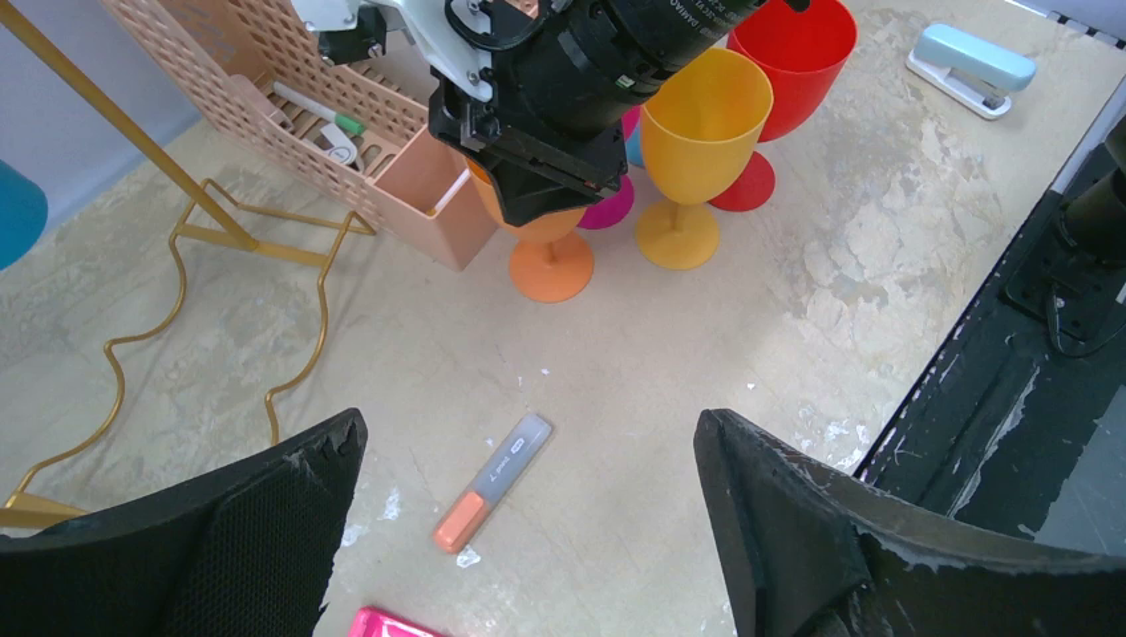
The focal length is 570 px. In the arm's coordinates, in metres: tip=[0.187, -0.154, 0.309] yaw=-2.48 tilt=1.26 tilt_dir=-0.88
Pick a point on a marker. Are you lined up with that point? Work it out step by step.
Marker: at (498, 478)
Where the gripper would land if lowered vertically: (589, 524)
Offset right in the picture ≈ -0.066 m
Offset up in the picture ≈ 0.031 m
Picture right, in the arm's axes = (cos(yaw), sin(yaw)) = (cos(-2.48), sin(-2.48)) = (-0.789, -0.614)
Picture up, in the arm's axes = (-sin(yaw), cos(yaw)) = (0.614, -0.789)
Move = offset right × picture right + offset up × picture up = -0.066 × (-0.789, -0.614) + 0.031 × (0.614, -0.789) = (0.071, 0.016) m
Goal = tip + move = (0.187, -0.154) + (0.071, 0.016) = (0.258, -0.138) m
Distance to move = √(0.071² + 0.016²) = 0.073 m
Lined up (within 0.02 m)? 0.073 ≥ 0.02, so no
